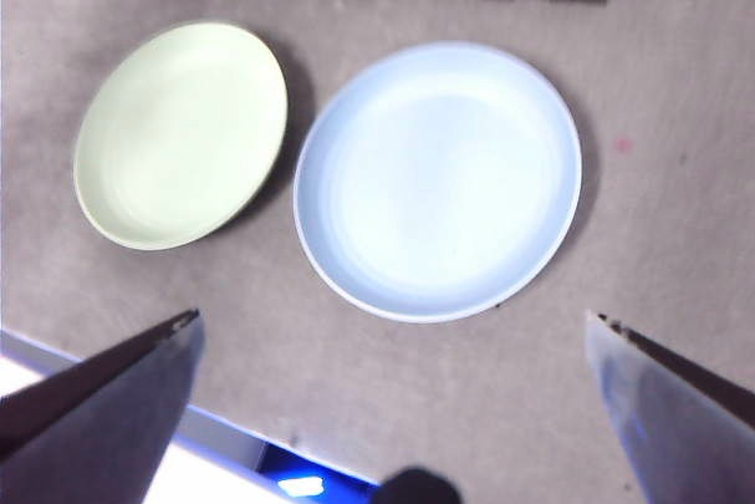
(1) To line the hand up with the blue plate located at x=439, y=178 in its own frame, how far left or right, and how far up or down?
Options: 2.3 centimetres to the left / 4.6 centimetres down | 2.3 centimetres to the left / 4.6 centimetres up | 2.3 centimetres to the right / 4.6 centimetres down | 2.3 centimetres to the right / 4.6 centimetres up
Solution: 2.3 centimetres to the right / 4.6 centimetres down
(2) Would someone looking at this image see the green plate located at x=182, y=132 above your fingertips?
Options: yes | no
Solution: yes
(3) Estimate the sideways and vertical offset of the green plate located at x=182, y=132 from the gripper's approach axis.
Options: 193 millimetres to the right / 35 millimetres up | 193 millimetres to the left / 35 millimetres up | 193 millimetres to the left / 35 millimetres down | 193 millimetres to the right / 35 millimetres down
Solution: 193 millimetres to the left / 35 millimetres down
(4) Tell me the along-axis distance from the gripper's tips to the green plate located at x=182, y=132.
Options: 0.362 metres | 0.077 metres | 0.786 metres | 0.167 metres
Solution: 0.362 metres
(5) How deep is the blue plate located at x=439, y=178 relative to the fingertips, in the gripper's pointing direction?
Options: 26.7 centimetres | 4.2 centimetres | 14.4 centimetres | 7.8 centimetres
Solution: 26.7 centimetres
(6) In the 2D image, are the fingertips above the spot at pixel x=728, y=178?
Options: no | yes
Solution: no
